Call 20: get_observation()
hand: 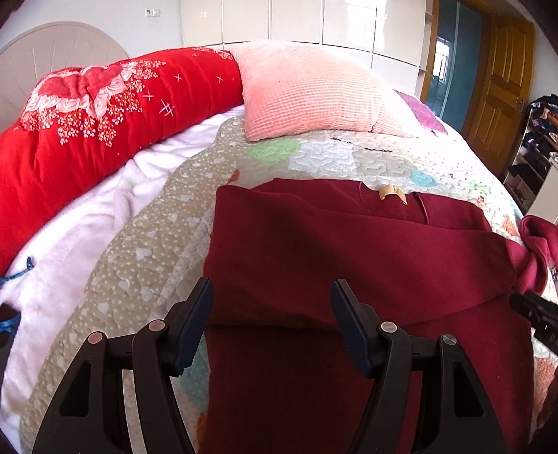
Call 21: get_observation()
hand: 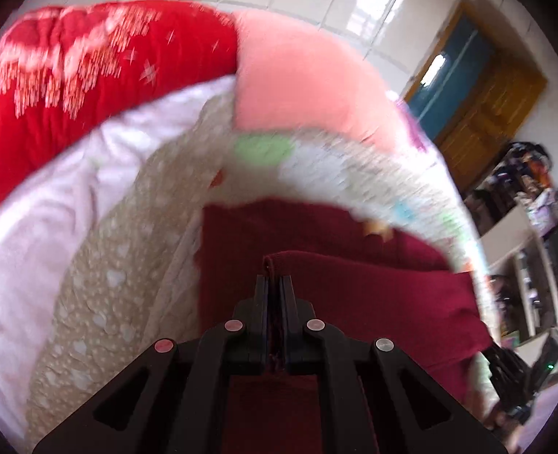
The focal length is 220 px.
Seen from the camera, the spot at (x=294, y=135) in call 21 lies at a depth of 344 mm.
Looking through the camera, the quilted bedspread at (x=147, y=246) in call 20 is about 204 mm away.
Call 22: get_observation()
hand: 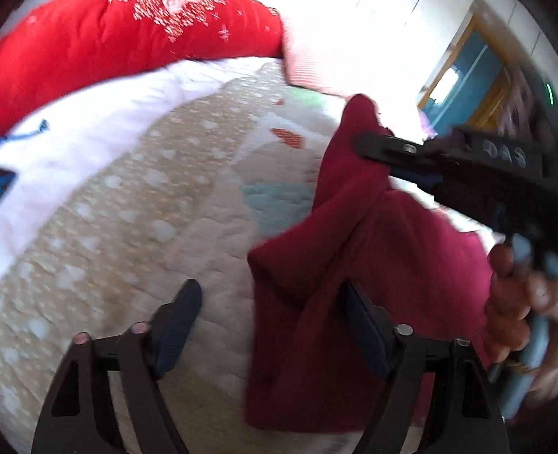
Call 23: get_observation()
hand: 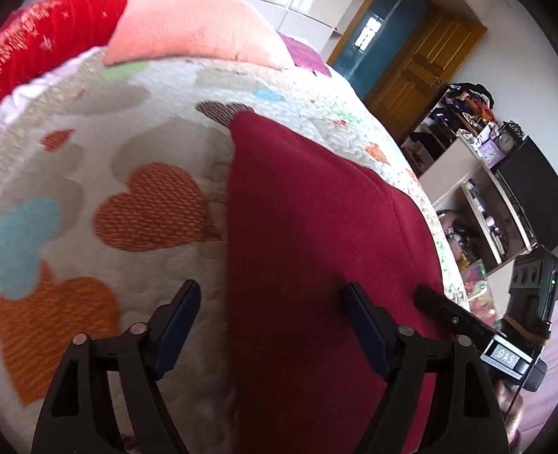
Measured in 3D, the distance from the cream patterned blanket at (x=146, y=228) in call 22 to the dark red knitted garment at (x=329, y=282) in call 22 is 115 mm.
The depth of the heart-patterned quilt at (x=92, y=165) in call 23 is 140 mm.
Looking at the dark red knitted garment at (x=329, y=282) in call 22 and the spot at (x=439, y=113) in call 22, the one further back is the spot at (x=439, y=113) in call 22.
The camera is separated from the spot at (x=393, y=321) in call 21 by 181 mm.
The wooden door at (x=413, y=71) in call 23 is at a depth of 1821 mm.
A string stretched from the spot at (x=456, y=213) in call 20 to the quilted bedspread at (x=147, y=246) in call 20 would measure 387 mm.
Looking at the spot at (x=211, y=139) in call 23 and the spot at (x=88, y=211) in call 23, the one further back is the spot at (x=211, y=139) in call 23.
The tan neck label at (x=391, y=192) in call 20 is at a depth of 257 mm.
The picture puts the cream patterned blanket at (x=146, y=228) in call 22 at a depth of 124 mm.
